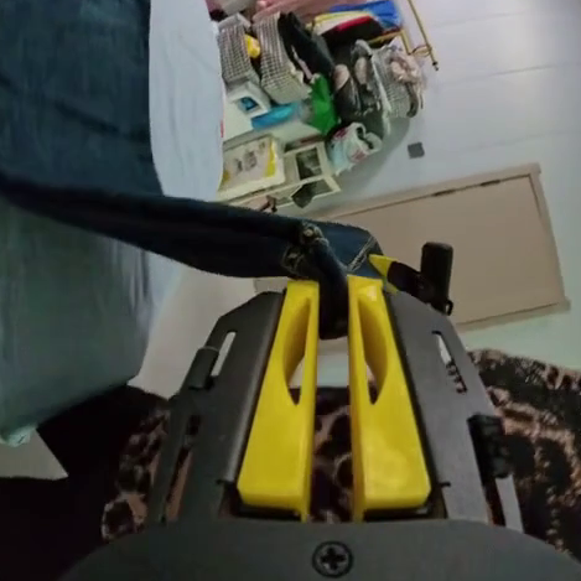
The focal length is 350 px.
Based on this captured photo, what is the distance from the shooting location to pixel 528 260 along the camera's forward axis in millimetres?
2299

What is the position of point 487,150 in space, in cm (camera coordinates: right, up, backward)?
(144.5, 105.4, -220.3)

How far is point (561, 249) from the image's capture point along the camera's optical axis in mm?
2155

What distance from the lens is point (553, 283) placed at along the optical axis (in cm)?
222.6

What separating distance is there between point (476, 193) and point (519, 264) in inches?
25.83

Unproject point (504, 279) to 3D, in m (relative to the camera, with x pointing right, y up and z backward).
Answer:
(1.672, 0.088, -2.400)

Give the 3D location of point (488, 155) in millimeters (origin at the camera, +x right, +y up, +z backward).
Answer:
(1457, 1017, -2210)

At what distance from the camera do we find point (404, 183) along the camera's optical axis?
2528 millimetres

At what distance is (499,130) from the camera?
2.128 meters

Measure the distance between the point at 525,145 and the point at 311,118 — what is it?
63.52 inches

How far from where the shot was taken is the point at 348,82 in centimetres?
201.6

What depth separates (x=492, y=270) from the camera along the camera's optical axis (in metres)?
2.430

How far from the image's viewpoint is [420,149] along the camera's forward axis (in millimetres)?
2405

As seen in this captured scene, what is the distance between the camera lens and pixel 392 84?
1999 mm
